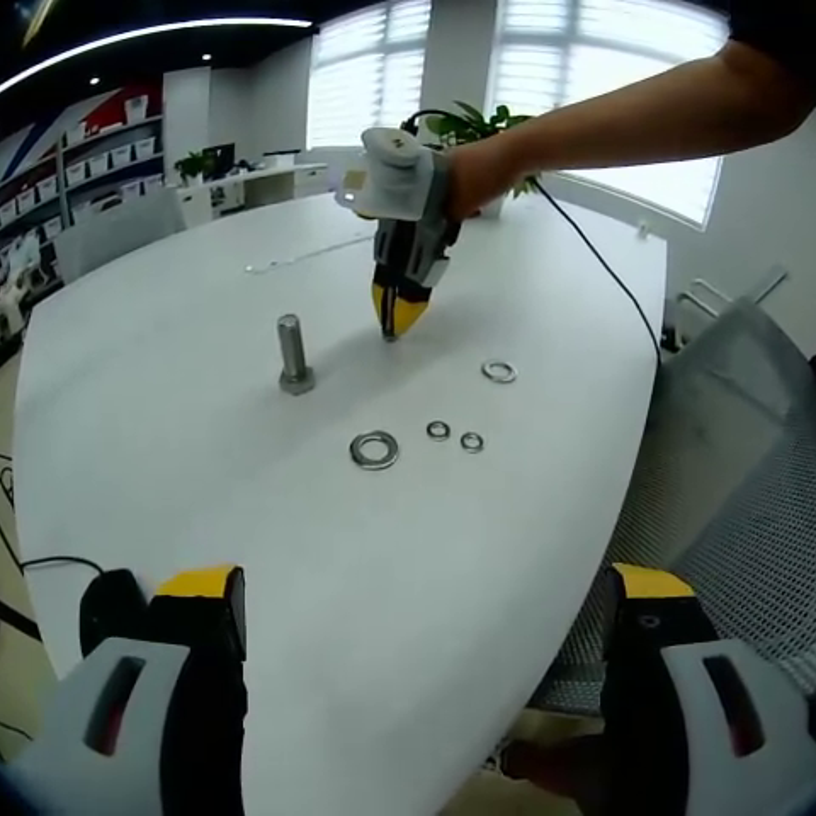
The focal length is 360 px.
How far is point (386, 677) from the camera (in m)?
0.146
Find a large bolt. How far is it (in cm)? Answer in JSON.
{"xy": [298, 378], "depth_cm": 29.5}
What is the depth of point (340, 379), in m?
0.316
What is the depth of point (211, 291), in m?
0.453
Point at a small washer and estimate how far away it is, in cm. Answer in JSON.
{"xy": [381, 437], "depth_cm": 26.9}
